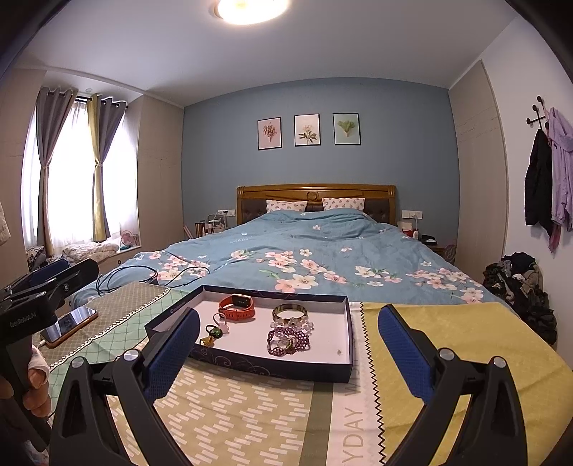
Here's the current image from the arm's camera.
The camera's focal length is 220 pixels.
Query: Verify: the point at (x=191, y=229) has smaller depth from the camera than the point at (x=222, y=374).
Result: No
Query: I want to know how far the point at (x=176, y=110) is from the camera. Answer in feet.
Result: 8 ft
Query: Now find how far the point at (x=191, y=229) is from the point at (x=222, y=374). Answer in feet.
Result: 10 ft
Query: Compare the depth of the point at (x=328, y=199) and the point at (x=409, y=358). Which is farther?
Result: The point at (x=328, y=199)
Query: i need the depth for the point at (x=215, y=109)
Answer in feet.
Result: 8 ft
Query: Guess how far the point at (x=298, y=286) is from the lens. Answer in feet.
Result: 2 ft
